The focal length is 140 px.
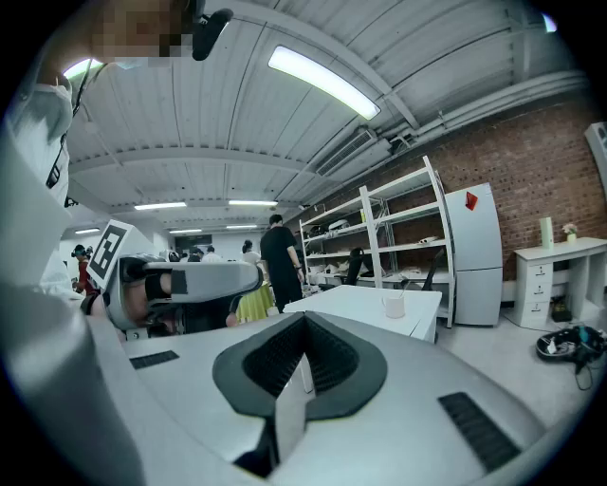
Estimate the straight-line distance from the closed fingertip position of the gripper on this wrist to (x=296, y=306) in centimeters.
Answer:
95.7

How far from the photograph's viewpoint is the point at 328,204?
12.332 feet

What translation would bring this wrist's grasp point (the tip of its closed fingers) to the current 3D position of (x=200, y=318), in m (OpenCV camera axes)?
(-0.100, 0.027, 0.011)

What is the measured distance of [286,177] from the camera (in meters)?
3.216

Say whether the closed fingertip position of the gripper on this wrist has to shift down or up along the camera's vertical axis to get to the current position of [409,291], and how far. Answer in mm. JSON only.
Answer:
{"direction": "down", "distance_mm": 279}

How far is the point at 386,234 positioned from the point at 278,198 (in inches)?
130.13

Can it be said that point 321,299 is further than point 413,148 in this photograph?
No

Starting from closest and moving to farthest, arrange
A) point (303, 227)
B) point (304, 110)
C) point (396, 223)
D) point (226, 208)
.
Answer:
point (304, 110)
point (396, 223)
point (303, 227)
point (226, 208)

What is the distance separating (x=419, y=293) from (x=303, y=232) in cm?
323.0

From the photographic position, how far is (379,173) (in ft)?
7.969

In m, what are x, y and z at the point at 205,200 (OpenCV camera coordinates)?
(-2.814, -1.147, 3.495)

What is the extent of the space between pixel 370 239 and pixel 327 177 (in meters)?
1.616

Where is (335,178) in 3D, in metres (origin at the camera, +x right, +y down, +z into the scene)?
(0.660, -1.347, 2.906)

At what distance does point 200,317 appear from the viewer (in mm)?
118

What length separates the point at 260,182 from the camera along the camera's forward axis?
328.2cm

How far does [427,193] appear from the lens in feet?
5.732

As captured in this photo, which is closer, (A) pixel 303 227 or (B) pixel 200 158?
(B) pixel 200 158

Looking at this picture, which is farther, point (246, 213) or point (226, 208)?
point (246, 213)

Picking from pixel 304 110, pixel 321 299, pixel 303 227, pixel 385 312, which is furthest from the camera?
pixel 303 227

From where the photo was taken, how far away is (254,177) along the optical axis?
297.3cm

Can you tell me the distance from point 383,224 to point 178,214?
5.956 m

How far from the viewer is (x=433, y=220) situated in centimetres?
171.0

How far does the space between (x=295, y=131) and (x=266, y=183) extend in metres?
1.733

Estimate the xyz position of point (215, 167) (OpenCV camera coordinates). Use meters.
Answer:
(-1.710, -1.418, 2.311)

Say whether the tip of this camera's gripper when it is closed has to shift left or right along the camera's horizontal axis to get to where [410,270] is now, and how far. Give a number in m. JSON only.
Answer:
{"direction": "right", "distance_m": 1.540}

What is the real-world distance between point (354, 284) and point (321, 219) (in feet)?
5.739

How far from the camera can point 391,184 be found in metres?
1.683
